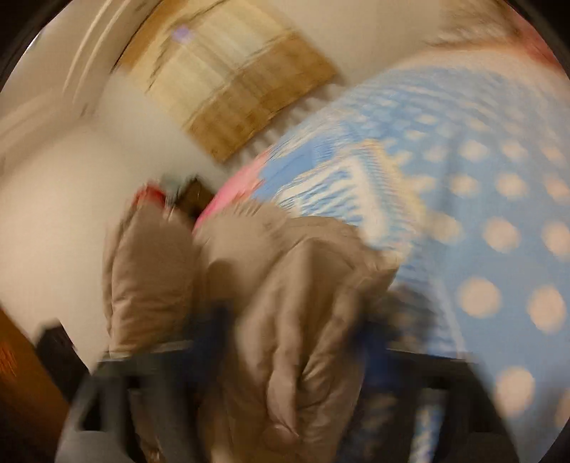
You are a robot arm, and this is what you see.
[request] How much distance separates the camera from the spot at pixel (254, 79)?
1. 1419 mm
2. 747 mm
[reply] 1
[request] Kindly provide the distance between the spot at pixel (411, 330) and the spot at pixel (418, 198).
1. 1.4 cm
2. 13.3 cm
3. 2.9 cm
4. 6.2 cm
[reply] 2
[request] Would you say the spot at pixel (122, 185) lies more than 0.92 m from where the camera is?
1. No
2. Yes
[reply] 2
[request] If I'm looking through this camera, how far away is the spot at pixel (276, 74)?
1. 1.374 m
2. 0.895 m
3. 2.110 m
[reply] 1
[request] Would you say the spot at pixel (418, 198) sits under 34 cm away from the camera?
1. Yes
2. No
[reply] 1
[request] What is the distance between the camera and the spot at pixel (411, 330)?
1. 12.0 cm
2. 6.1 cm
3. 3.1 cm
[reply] 1
